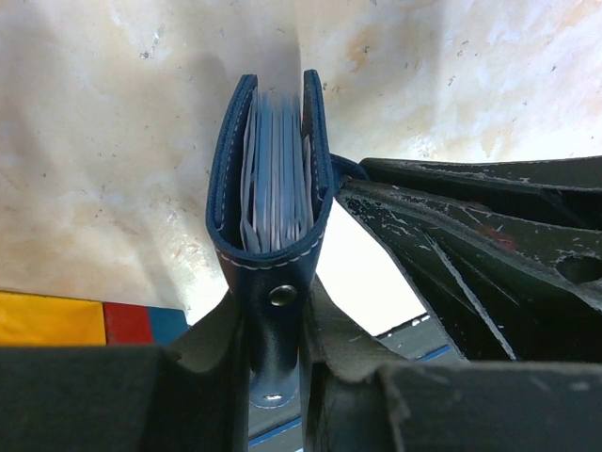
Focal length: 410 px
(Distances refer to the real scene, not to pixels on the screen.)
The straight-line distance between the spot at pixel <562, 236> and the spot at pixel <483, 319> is 42 millimetres.
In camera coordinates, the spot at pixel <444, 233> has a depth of 123 millimetres.
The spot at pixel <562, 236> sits 102 millimetres from the camera.
